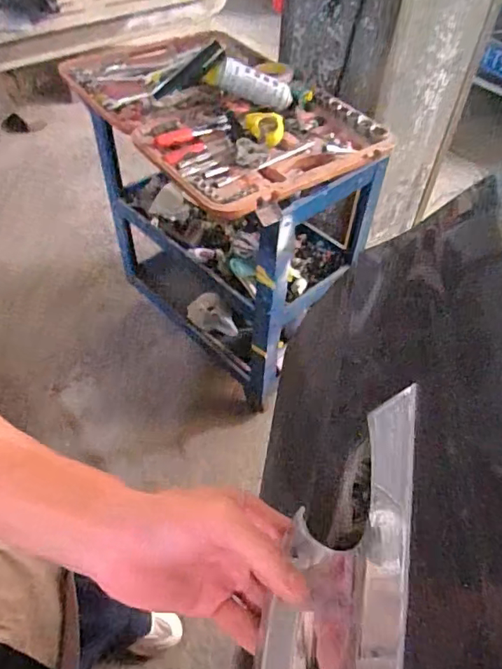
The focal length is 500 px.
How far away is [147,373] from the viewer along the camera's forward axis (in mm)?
1795

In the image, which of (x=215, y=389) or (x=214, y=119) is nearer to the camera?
(x=214, y=119)

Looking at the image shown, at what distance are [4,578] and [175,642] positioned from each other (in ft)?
3.031

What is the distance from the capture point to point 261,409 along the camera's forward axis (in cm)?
158.9

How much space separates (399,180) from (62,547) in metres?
1.512

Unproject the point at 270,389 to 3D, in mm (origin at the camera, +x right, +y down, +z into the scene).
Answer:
(60, 171, 1575)

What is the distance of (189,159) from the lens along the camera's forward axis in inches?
39.86

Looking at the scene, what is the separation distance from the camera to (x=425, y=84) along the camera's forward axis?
4.082ft

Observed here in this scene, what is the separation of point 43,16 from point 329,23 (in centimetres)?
174.0

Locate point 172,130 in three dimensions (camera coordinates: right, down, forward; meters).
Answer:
(-0.167, -0.437, 1.077)

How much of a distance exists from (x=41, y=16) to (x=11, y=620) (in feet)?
8.704

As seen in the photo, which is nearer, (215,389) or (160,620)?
(160,620)

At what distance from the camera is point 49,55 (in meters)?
2.239

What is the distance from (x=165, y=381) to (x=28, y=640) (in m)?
1.330

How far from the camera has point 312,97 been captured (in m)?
1.135

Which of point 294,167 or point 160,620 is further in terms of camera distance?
point 160,620

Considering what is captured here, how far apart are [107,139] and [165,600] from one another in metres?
1.416

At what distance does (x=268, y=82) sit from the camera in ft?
3.559

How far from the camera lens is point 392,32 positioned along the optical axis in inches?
44.93

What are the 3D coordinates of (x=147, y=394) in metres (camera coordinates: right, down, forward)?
(-0.361, 0.209, 1.772)

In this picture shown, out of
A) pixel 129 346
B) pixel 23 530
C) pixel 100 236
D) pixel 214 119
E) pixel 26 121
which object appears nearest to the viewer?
pixel 23 530

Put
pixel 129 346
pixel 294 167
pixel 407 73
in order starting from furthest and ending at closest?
pixel 129 346 → pixel 407 73 → pixel 294 167

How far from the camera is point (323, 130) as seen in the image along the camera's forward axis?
1125mm
